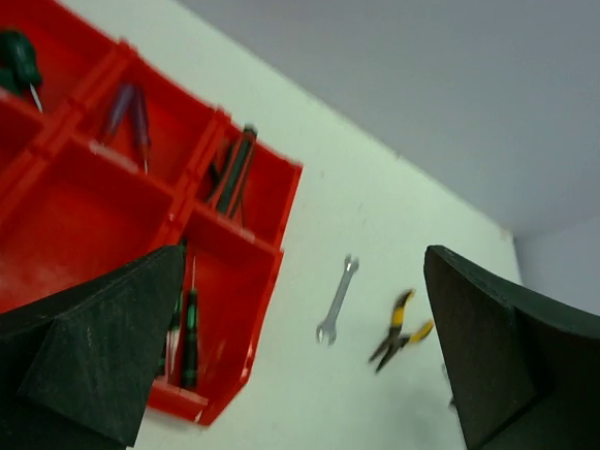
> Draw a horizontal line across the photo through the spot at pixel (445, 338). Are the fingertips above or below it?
above
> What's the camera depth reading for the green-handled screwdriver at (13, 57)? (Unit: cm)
~39.1 cm
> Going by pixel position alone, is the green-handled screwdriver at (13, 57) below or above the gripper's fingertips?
above
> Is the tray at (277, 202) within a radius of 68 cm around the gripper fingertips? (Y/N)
Y
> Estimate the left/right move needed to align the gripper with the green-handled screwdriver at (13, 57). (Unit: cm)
29.2 cm to the left
